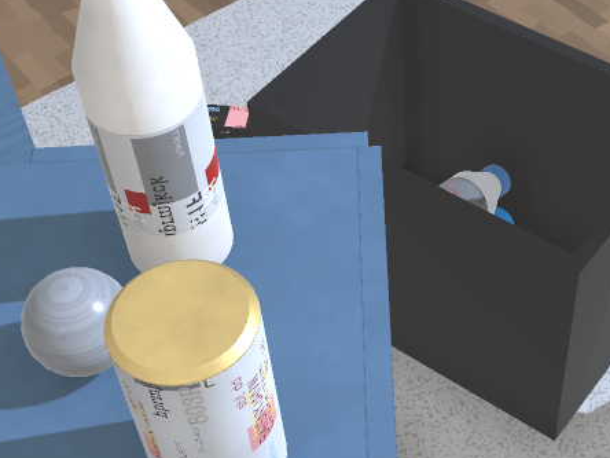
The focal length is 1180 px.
- Camera-wise, the ball at 69,321 or the spot at pixel 131,362, which is closer?
= spot at pixel 131,362
- Tell me the distance between the ball at 69,321 and the spot at pixel 243,129. (Unit: cm) Number only.
= 63.4
- Let me know the depth of the spot at pixel 243,217. (Unit: cm) Number only.
= 70.0
- Which is nearer in depth, the can at 199,384 or the spot at pixel 473,143?
= can at 199,384
- How far back from the lens is the spot at pixel 164,241? (Unit: cm) Number only.
= 64.5
